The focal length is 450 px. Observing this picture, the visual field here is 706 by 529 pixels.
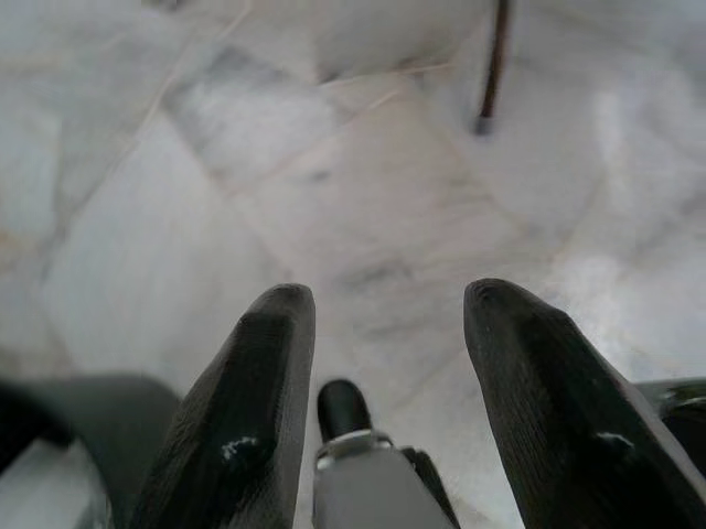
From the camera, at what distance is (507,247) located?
660 mm

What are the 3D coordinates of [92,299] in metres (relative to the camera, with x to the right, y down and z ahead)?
(-0.379, 0.053, 0.635)

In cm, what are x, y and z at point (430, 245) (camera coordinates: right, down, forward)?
(11.0, -2.5, 65.7)

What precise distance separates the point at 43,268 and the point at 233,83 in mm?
391

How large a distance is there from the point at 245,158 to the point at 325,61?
0.207 m

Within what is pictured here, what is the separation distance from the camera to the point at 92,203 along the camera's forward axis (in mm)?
655

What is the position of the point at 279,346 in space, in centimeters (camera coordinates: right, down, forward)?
(-1.2, 1.3, 6.7)

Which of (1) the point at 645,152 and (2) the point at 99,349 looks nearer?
(2) the point at 99,349

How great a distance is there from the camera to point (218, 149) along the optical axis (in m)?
0.672

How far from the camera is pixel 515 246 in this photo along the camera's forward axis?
0.660 metres

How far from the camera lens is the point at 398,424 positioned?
2.041ft

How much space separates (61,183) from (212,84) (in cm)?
27.0

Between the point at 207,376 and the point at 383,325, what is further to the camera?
the point at 383,325

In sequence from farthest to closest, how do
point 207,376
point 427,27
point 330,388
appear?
point 427,27, point 330,388, point 207,376

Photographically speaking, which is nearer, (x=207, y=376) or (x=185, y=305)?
(x=207, y=376)

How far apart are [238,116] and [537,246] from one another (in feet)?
1.618

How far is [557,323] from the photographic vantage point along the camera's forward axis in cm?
7.2

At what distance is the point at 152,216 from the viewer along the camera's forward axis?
2.147 feet

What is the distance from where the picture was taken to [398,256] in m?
0.654

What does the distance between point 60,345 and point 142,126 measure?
1.124ft

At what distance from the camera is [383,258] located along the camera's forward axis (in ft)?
2.146

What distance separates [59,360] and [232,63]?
1.669ft

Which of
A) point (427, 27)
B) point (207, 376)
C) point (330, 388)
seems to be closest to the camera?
point (207, 376)
